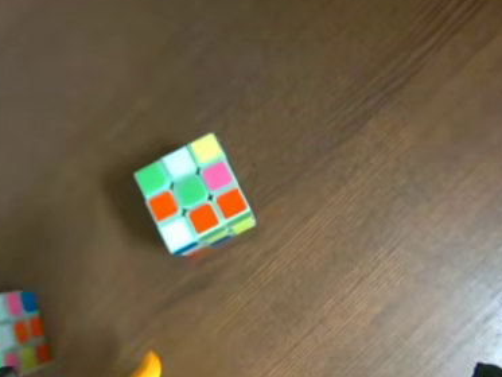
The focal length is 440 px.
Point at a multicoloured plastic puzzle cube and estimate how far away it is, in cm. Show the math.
Position in the image: (201, 212)
Endpoints: (152, 217), (234, 179)
Span in the image = √((234 − 152)² + (217 − 179)²) = 90 px
Real span ≈ 5.5 cm
Depth = focal length × real span / span in the image = 440 × 5.5 / 90 = 26.9 cm
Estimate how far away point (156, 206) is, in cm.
26.8
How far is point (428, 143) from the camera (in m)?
0.315
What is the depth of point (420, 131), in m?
0.317
